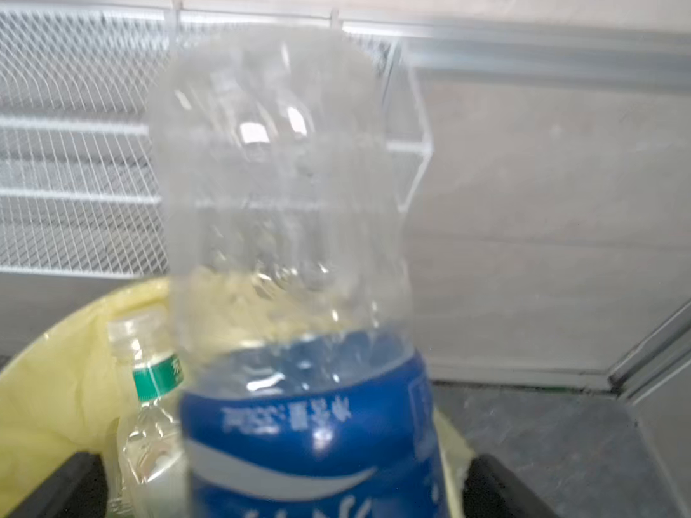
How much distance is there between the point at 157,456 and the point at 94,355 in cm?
7.5

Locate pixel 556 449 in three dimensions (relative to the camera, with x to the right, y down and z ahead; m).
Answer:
(0.252, 0.218, 0.586)

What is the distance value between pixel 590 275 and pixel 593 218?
3.53 inches

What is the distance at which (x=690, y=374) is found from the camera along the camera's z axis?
610 mm

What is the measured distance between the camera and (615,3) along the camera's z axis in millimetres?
310

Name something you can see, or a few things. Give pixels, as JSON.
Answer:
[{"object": "clear bottle", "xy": [281, 192]}]

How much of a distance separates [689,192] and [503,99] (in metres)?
0.22

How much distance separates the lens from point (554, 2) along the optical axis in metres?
0.30

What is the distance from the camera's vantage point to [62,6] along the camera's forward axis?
246 mm

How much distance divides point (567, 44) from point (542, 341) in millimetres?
403

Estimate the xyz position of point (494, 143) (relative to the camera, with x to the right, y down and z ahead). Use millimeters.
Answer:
(124, -95, 384)

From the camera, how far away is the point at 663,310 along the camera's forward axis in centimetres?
58.4

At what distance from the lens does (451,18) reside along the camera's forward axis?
303 mm

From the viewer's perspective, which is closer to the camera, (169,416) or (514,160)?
(169,416)

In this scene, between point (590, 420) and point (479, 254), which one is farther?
point (590, 420)

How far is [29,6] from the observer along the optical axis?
0.24 meters

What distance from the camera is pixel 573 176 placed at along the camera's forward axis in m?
0.42

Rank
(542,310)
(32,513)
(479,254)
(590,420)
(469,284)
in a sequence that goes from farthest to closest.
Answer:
(590,420), (542,310), (469,284), (479,254), (32,513)
